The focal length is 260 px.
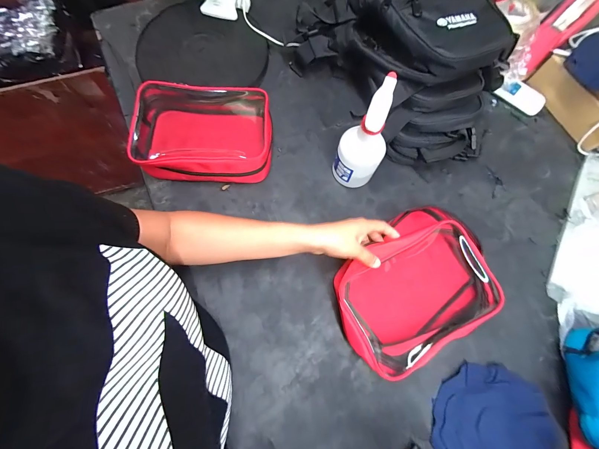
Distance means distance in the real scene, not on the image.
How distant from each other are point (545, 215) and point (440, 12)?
42.0 centimetres

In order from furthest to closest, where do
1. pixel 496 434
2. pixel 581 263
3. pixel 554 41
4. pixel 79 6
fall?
pixel 79 6 > pixel 554 41 > pixel 581 263 > pixel 496 434

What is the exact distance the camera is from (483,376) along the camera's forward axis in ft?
1.32

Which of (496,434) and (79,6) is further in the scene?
(79,6)

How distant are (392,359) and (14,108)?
1.24 m

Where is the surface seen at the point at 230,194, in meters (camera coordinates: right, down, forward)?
(-0.132, -0.056, 0.489)

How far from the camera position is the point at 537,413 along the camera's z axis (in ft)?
1.26

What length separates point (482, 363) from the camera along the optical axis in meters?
0.41

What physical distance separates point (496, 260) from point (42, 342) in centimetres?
60.9

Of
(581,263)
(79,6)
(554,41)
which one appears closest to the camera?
(581,263)

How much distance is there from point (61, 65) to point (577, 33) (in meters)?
1.51

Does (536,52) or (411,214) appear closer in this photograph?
(411,214)

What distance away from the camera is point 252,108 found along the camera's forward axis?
0.52 m

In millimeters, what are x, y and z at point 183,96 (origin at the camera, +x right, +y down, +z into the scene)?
(-222, -246, 491)

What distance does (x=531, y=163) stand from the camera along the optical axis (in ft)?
1.77

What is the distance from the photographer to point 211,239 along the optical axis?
34.6 centimetres

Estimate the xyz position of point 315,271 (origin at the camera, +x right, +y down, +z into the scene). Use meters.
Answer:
(0.028, 0.081, 0.446)

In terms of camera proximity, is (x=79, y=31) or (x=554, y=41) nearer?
(x=554, y=41)

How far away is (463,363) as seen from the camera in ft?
1.35

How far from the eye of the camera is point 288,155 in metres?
0.52

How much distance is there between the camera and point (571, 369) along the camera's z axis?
38.2cm

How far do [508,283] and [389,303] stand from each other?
9.64 inches

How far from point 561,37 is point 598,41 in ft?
0.26
